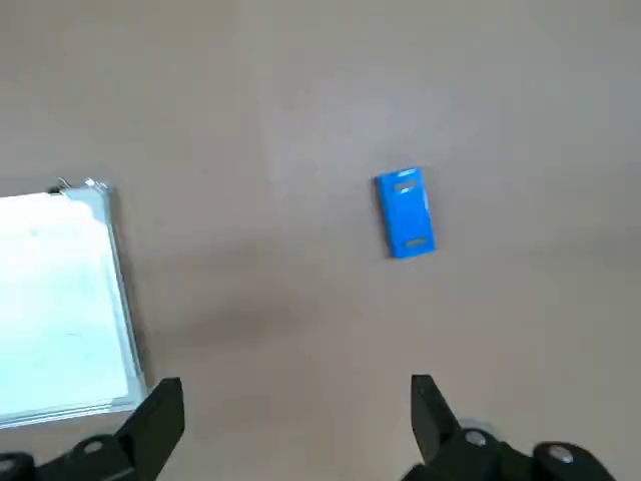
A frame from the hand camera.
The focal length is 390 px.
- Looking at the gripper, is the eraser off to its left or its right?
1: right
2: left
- 1
